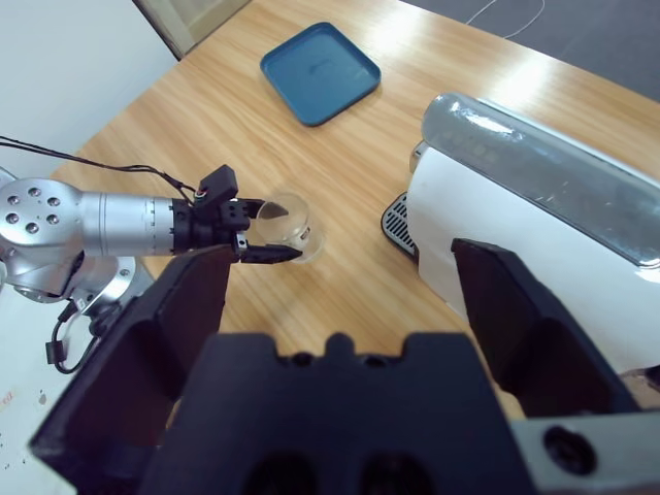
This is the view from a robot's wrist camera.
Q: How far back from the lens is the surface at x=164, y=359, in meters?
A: 0.081m
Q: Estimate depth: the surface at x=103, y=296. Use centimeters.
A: 47.8cm
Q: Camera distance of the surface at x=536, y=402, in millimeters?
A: 82mm
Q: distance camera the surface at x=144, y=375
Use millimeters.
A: 76mm
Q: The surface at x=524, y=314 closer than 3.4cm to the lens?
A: no
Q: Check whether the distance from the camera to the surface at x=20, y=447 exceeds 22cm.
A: yes
